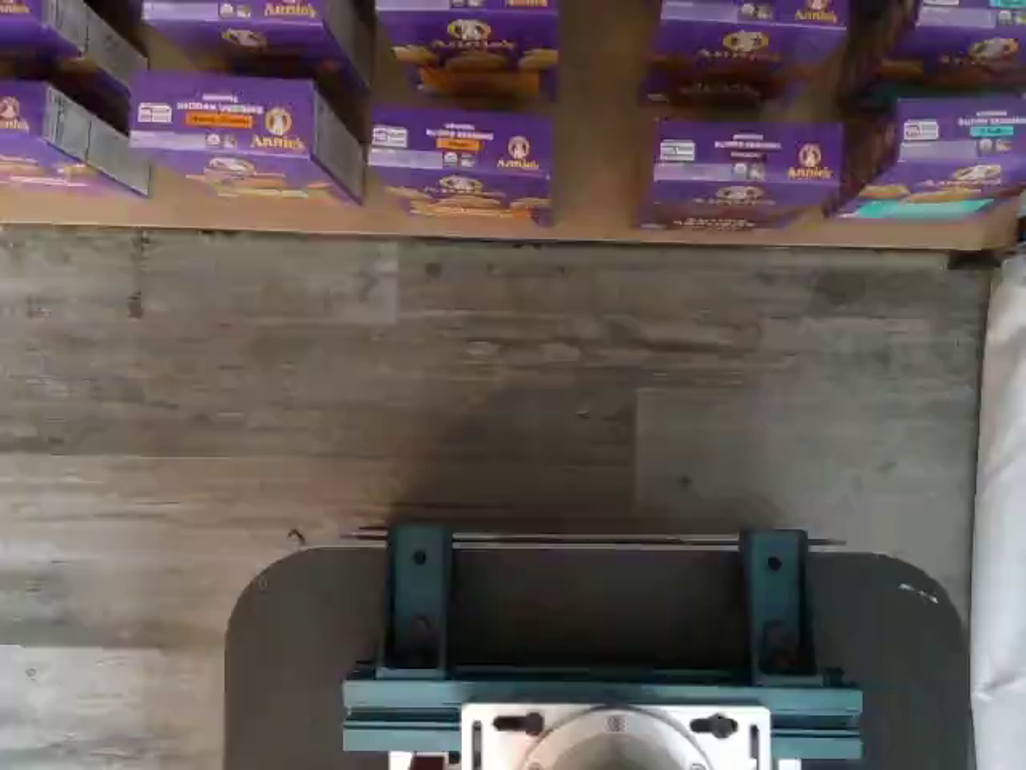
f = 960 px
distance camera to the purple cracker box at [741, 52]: 30.6 inches
